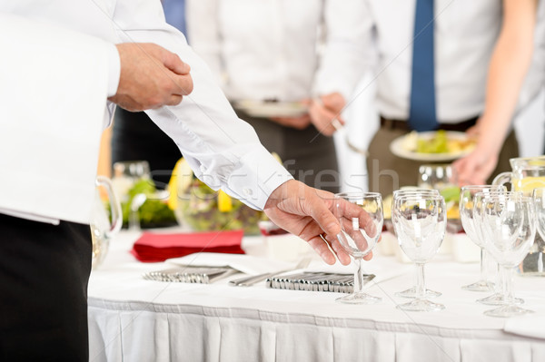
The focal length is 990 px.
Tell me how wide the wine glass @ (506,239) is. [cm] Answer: 7
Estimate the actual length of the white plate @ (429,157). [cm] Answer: 25
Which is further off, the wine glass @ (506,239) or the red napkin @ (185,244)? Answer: red napkin
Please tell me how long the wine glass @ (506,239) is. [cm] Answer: 16
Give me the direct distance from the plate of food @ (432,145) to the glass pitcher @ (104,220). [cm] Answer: 146
